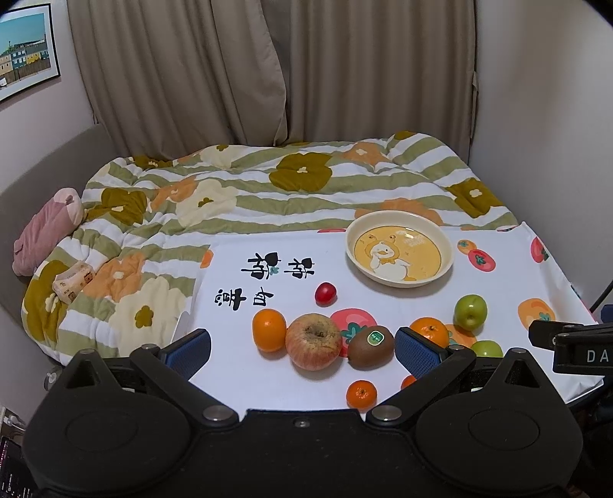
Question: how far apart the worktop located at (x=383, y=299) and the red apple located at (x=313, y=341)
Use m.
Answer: That's roughly 0.161 m.

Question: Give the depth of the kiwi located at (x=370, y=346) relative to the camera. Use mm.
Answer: 339 mm, roughly.

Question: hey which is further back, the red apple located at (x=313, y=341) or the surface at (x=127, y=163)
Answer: The farther one is the surface at (x=127, y=163).

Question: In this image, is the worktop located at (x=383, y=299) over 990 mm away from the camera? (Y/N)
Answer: N

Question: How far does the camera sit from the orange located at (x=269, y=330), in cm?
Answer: It's about 35.8 cm away.

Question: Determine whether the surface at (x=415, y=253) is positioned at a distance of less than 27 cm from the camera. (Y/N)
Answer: N

